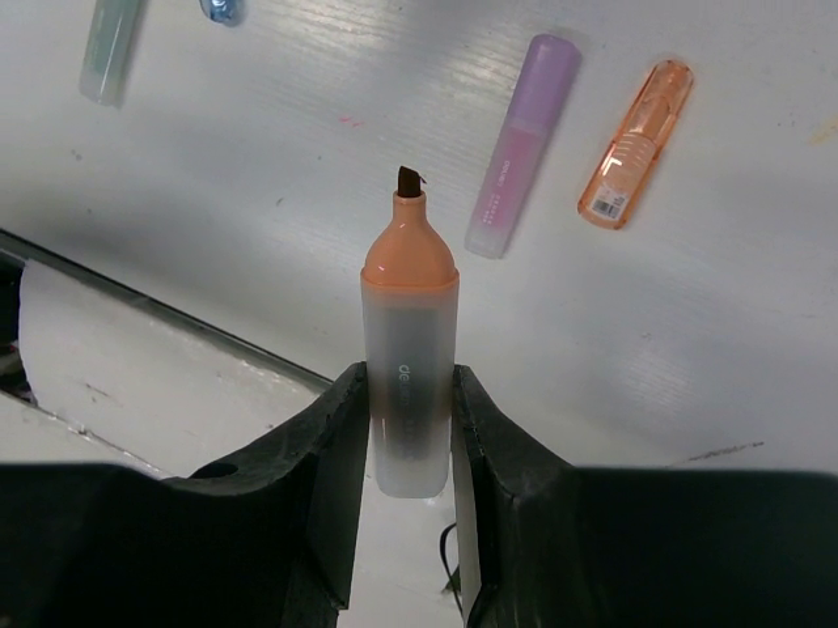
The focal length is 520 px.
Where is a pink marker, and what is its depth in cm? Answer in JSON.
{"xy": [551, 62], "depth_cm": 25.5}
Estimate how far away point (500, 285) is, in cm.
31.1
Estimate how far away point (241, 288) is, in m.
0.363
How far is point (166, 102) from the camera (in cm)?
33.2
